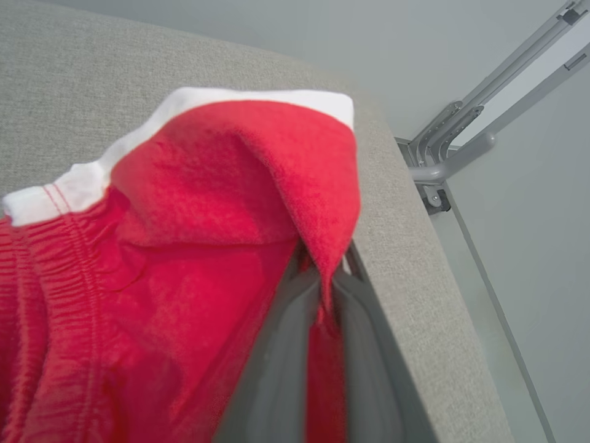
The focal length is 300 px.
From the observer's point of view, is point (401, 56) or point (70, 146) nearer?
point (70, 146)

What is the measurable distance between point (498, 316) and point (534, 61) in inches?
21.16

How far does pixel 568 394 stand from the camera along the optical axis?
0.471 m

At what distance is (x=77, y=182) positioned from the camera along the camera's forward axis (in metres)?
0.155

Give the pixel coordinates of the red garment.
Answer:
(181, 247)

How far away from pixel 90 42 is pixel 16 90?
0.202 feet

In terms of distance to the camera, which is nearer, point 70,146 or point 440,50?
point 70,146

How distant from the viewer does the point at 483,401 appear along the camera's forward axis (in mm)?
205

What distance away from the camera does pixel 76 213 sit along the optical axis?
15.1 centimetres

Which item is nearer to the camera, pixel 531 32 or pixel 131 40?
pixel 131 40

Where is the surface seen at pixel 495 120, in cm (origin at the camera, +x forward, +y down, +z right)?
(61.3, -22.3, 43.9)

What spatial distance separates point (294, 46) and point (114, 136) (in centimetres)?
44.3

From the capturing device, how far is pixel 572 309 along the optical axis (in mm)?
476

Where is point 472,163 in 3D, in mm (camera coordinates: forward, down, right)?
(659, -136, 413)

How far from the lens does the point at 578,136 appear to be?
18.44 inches

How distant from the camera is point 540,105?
1.729ft

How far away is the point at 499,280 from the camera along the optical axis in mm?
588

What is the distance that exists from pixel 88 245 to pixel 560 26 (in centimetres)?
80.6
